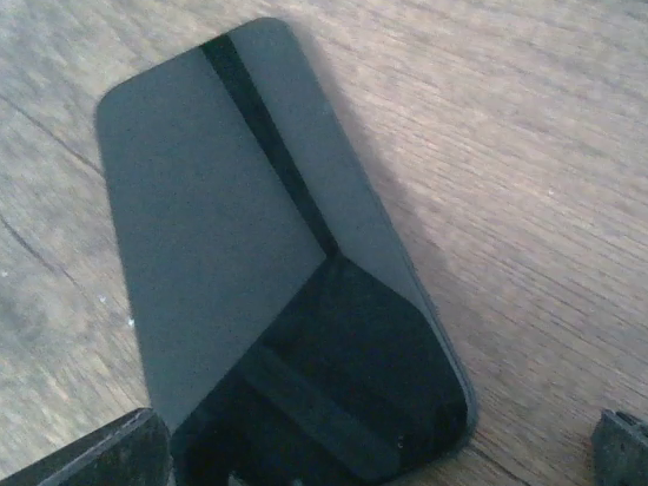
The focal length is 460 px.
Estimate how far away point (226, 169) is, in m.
0.13
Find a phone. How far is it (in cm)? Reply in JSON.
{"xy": [305, 375], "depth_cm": 10.9}
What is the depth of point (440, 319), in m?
0.12
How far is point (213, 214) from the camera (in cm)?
12.9
